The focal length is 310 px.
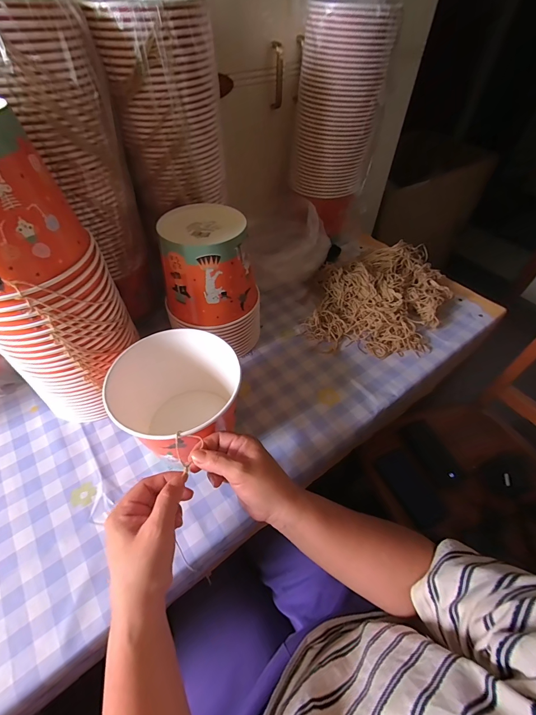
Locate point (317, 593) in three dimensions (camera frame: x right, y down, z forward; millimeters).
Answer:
(71, 341, 452)

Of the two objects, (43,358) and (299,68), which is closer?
(43,358)

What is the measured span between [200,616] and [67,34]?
2.439 feet

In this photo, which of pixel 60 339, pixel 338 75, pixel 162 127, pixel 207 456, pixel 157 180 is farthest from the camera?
pixel 338 75

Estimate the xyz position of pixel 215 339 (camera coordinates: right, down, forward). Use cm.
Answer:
(-7.1, -2.4, 42.3)

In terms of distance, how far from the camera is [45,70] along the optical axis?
331 mm

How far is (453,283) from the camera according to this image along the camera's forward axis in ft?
2.463

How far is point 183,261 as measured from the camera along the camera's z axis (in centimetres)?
43.6

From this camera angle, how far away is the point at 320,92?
1.935 ft

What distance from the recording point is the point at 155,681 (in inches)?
10.03

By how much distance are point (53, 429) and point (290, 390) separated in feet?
1.254

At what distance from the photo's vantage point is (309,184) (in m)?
0.726

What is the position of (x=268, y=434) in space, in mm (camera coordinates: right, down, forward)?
(0, 119, 484)

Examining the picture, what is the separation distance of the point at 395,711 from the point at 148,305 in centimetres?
61.8

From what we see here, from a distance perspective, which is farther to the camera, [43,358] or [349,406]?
[349,406]

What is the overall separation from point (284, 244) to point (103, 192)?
0.419 metres

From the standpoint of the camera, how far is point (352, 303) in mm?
650

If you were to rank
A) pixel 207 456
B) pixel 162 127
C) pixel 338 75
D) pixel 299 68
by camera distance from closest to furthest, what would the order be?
pixel 207 456 → pixel 162 127 → pixel 338 75 → pixel 299 68

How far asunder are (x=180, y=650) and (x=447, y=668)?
1.161 feet

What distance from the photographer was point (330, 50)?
0.541 m

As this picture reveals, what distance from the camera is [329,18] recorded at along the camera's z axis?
520 mm

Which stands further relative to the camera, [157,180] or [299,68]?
[299,68]

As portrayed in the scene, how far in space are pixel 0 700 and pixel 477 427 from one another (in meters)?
1.072
